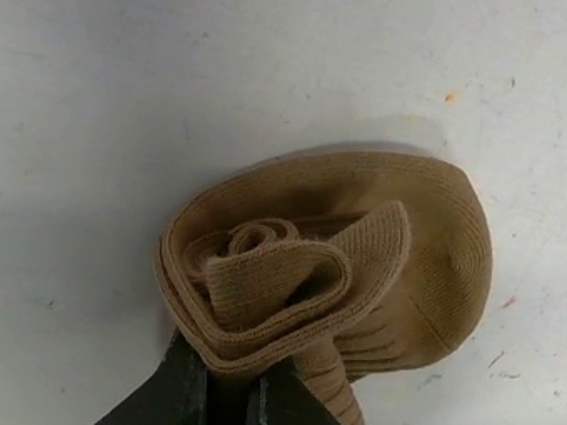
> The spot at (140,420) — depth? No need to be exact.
around 0.09m
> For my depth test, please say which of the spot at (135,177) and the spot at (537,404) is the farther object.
the spot at (537,404)
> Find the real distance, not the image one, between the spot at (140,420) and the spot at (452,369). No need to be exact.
around 0.18m
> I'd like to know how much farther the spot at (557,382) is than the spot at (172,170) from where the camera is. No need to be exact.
around 0.13m
